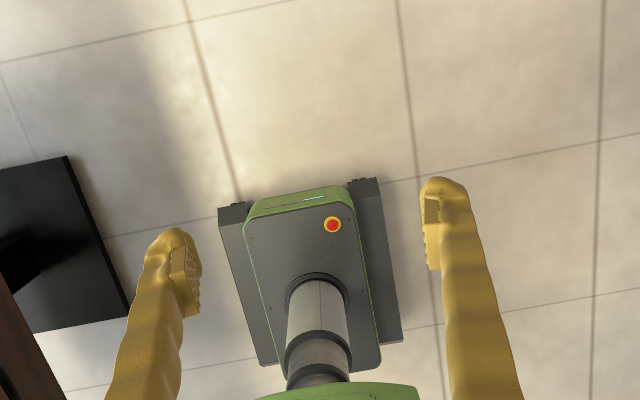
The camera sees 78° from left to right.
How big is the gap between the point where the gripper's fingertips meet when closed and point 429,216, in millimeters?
56

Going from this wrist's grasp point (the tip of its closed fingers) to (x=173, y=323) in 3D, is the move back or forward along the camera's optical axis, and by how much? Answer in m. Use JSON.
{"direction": "back", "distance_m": 0.056}

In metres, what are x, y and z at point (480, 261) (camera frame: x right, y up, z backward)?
(0.044, -0.017, -0.108)

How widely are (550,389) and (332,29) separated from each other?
1.644m

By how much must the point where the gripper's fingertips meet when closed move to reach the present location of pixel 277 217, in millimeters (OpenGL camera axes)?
(-113, -37, -930)

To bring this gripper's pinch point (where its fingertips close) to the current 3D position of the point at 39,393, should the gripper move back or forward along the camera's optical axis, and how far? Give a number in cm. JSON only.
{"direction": "forward", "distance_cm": 57.0}

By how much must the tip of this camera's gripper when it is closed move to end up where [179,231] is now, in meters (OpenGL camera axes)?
(-0.053, -0.001, 0.011)

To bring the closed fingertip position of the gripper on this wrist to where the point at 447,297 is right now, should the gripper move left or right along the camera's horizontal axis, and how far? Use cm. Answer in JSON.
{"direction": "right", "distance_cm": 3.6}

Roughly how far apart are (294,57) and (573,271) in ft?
4.103

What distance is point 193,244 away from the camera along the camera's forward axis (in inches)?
6.54

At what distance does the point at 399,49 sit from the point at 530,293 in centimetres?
101.4

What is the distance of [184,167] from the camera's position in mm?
1290

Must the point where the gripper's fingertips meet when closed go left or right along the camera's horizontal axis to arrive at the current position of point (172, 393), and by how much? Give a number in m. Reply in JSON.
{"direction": "left", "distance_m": 0.031}

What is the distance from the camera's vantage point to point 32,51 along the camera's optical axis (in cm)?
116.5

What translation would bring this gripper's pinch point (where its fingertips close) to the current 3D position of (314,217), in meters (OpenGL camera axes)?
(-0.010, -0.037, -0.933)

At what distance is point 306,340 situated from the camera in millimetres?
917

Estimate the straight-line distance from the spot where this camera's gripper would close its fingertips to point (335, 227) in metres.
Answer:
0.936

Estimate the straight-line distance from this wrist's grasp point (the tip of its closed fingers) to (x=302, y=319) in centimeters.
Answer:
86.1

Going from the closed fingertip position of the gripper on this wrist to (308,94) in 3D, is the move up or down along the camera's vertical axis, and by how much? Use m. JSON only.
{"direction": "up", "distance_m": 0.339}

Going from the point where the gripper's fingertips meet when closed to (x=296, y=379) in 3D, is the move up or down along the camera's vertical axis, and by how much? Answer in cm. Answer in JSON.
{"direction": "down", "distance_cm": 36.3}
